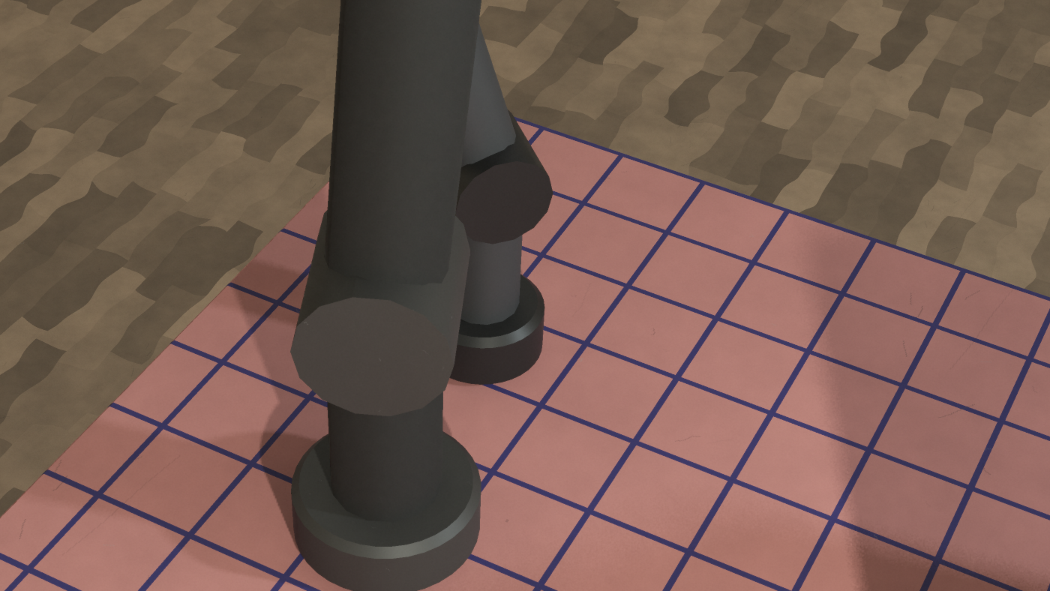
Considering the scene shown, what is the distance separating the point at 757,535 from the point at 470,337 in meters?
0.184

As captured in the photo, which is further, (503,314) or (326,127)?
(326,127)

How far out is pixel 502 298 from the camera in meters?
1.003

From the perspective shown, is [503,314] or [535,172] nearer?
[535,172]

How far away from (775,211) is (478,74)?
1.006ft

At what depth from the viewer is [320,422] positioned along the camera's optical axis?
1002 millimetres

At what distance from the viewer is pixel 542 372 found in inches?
40.82

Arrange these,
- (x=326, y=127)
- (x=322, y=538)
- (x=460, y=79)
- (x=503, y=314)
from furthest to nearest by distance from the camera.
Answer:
(x=326, y=127), (x=503, y=314), (x=322, y=538), (x=460, y=79)

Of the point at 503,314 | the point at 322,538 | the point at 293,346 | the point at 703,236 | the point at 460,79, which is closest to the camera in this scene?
the point at 460,79

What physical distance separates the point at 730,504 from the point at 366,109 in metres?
0.332

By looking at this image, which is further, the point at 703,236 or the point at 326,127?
the point at 326,127

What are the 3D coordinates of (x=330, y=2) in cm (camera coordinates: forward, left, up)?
(257.6, 26.5, 39.9)

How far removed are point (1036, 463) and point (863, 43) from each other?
161.9 centimetres

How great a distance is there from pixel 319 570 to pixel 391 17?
0.317 meters

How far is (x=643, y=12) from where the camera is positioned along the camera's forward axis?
8.487ft

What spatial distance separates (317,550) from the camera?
0.908 metres

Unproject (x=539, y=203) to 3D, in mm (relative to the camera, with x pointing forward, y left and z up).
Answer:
(957, -7, 46)

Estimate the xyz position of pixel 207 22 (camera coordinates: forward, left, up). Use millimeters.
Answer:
(2530, 425, 366)

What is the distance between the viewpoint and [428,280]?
31.99 inches

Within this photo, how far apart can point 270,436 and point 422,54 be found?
329mm

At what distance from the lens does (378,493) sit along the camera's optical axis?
2.929ft

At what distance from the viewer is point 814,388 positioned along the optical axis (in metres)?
1.035

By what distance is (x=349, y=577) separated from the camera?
35.72 inches
